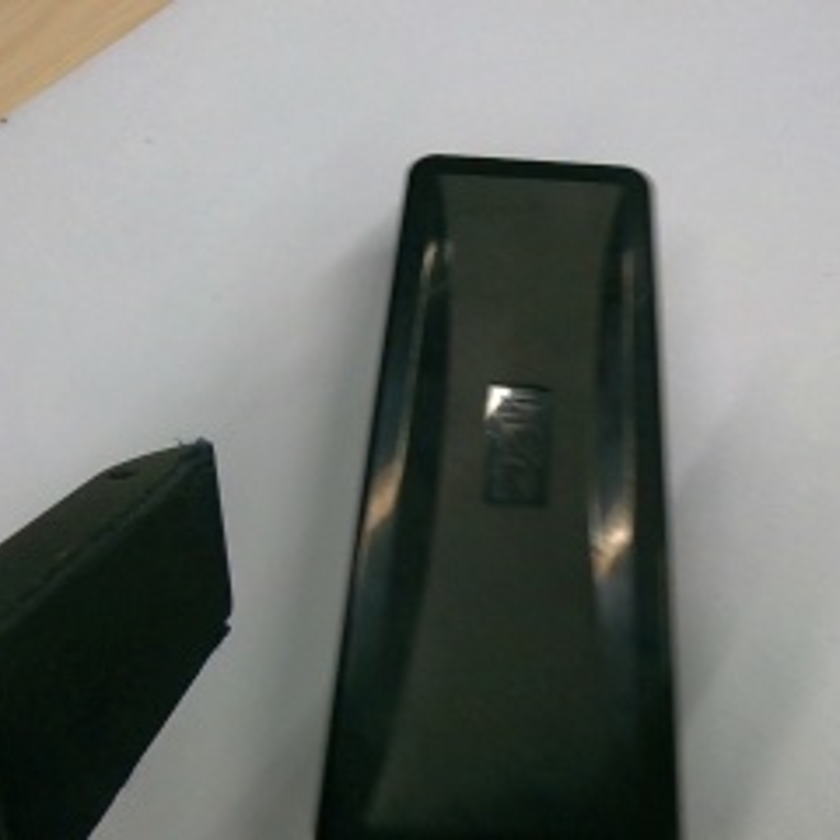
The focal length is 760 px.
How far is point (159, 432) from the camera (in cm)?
15.4
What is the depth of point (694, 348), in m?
0.168
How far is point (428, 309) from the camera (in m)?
0.134
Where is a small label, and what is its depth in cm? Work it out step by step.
Position in the image: (519, 411)
Endpoints: (518, 386), (518, 502)
Span in pixels = 502 - 386 = 116 px
Physical span ≈ 2.0 cm
Distance = focal length * physical span / span in pixels = 760 * 2.0 / 116 = 13.1 cm
